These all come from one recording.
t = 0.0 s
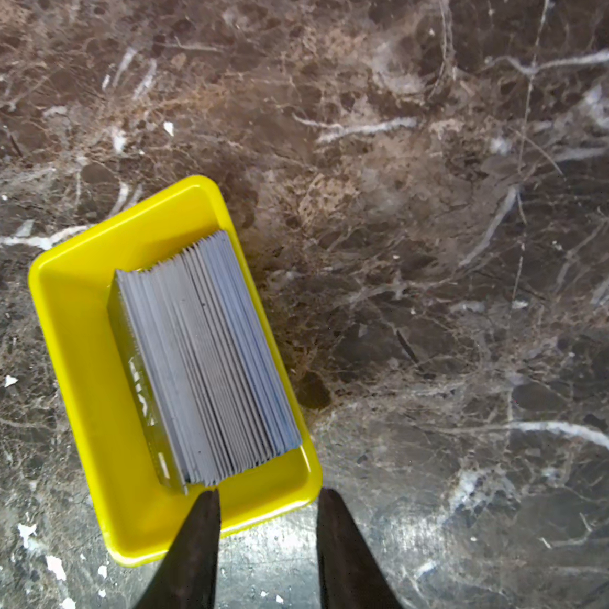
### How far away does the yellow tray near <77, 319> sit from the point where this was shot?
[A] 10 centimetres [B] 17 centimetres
B

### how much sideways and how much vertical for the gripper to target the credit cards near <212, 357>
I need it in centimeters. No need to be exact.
left: 2 centimetres, then up: 1 centimetre

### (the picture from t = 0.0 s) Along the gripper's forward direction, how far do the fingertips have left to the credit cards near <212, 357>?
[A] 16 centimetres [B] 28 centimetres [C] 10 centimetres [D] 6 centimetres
D

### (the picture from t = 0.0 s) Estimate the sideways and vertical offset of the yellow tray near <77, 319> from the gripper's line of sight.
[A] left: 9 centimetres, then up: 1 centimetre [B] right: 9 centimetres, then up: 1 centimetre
A

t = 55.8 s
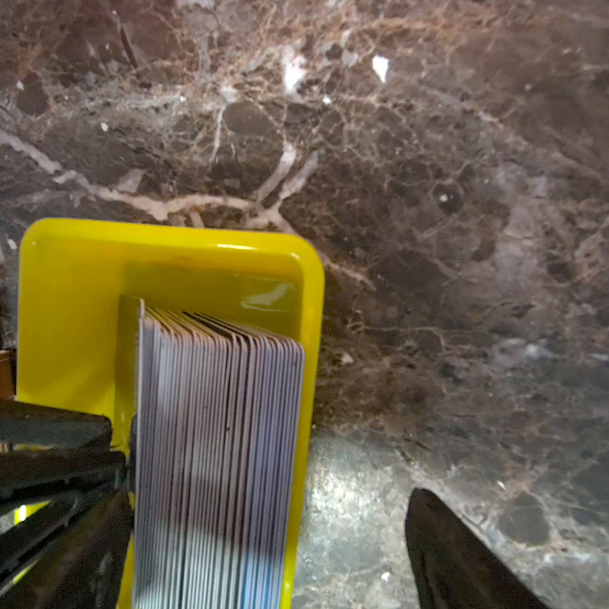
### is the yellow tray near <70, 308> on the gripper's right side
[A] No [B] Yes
A

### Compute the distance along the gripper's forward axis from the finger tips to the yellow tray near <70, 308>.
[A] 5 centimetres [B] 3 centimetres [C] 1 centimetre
A

